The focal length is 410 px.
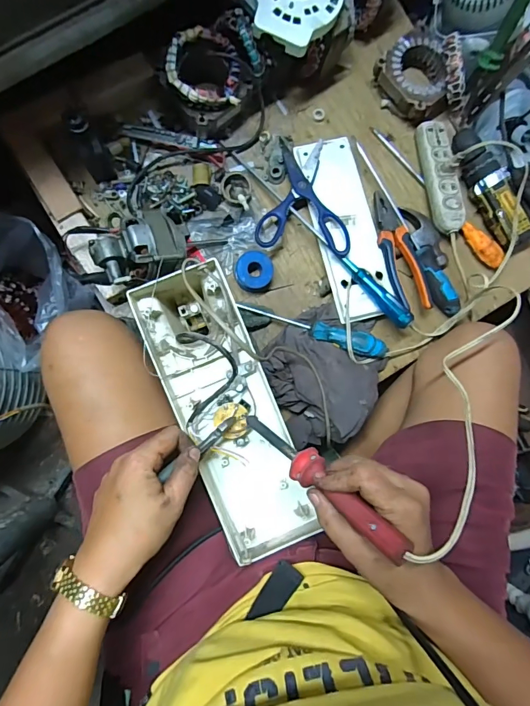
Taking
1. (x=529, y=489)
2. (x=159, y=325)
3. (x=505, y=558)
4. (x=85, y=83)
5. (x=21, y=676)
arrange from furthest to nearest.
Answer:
(x=529, y=489) > (x=85, y=83) > (x=505, y=558) > (x=159, y=325) > (x=21, y=676)

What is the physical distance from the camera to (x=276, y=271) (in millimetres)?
616

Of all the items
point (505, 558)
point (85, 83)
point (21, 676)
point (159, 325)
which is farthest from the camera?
point (85, 83)

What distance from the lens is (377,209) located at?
2.013 feet

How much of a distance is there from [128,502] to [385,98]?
2.215 feet

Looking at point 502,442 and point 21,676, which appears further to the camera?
point 502,442

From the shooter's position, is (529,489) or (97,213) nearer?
(97,213)

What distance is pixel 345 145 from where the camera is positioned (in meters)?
0.623

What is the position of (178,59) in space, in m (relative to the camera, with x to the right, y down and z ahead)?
(-0.116, -0.393, 0.546)

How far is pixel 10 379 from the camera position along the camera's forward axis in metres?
0.669

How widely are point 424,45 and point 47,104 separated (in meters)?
0.552

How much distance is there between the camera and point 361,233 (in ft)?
2.008

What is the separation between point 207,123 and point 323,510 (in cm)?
53.0

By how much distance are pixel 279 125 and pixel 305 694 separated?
2.233 feet

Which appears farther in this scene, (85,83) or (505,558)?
(85,83)

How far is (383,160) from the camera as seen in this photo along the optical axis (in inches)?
25.43

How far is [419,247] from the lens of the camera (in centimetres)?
61.9

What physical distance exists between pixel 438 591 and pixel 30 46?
731mm

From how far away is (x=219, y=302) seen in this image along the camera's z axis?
1.383 feet

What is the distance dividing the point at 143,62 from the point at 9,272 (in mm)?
461

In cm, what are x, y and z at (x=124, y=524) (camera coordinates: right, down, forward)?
(-10.6, 13.0, 30.7)

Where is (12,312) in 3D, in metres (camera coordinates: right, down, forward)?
(-0.429, -0.069, 0.690)

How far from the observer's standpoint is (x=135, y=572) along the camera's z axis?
11.78 inches
